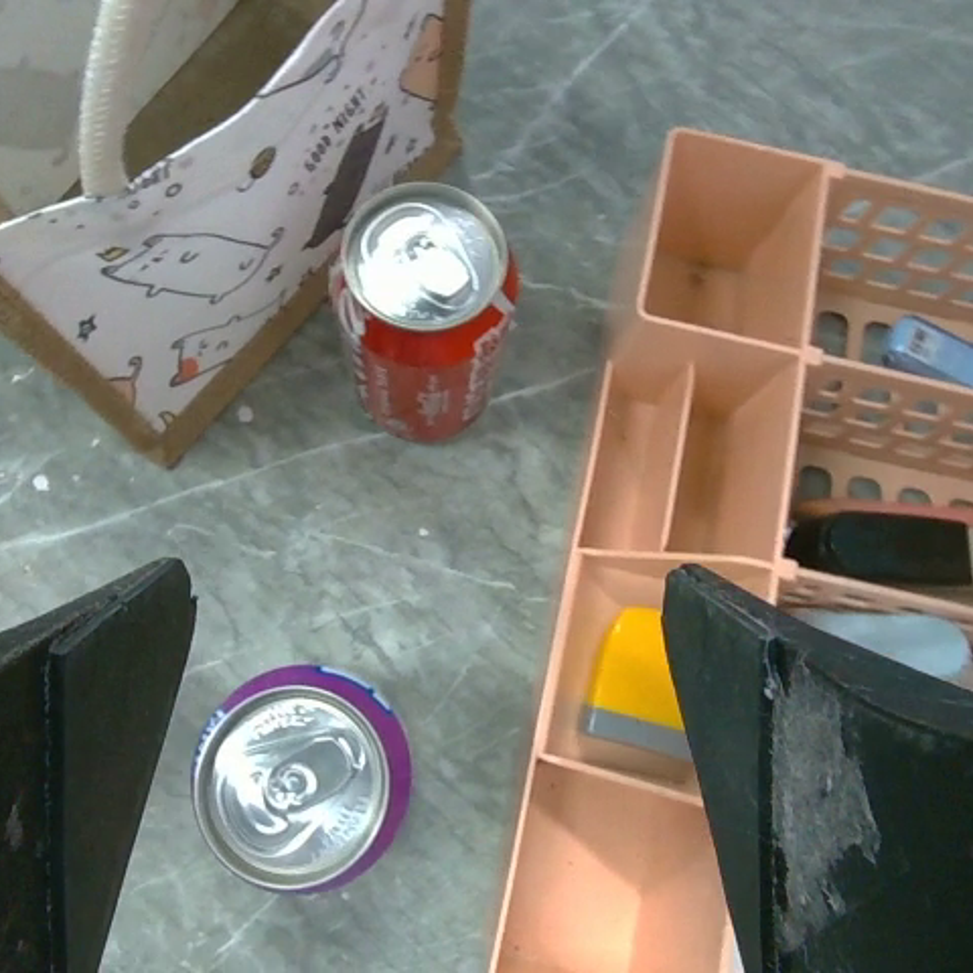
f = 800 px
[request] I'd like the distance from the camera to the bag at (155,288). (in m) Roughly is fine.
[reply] Around 0.27 metres
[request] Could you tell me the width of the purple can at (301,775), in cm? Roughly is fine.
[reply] Around 6 centimetres
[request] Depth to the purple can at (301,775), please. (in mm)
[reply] Around 222 millimetres
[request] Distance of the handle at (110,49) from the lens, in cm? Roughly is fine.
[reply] Around 18 centimetres
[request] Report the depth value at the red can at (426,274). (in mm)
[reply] Around 259 millimetres
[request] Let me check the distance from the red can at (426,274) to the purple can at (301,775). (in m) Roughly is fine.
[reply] Around 0.16 metres
